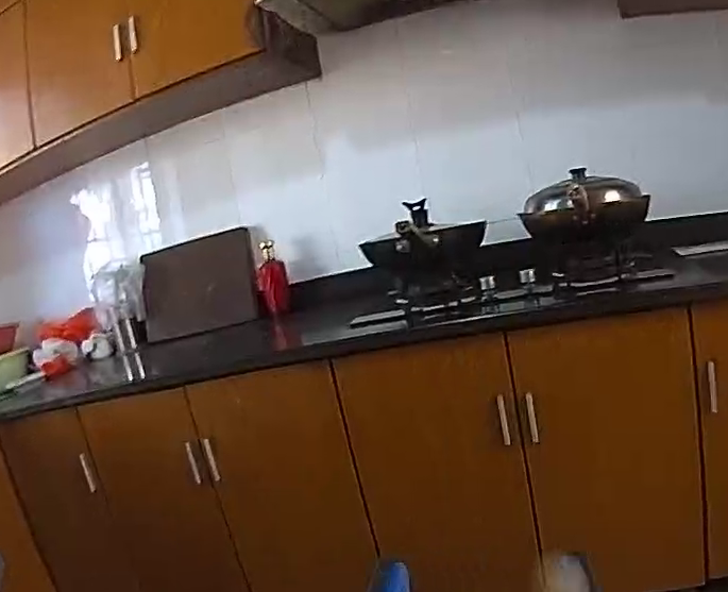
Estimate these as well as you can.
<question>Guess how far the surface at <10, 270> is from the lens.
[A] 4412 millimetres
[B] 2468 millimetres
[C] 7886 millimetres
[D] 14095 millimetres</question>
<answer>[B] 2468 millimetres</answer>
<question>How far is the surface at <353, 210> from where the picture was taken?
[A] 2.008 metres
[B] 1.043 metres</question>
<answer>[A] 2.008 metres</answer>
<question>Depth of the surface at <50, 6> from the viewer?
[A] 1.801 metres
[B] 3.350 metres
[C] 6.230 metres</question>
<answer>[A] 1.801 metres</answer>
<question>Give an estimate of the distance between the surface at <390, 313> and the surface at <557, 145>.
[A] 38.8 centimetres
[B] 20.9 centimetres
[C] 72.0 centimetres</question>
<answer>[C] 72.0 centimetres</answer>
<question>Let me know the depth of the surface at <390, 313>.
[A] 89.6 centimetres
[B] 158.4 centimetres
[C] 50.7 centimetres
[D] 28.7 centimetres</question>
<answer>[B] 158.4 centimetres</answer>
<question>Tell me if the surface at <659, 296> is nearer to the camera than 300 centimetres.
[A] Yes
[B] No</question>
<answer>[A] Yes</answer>
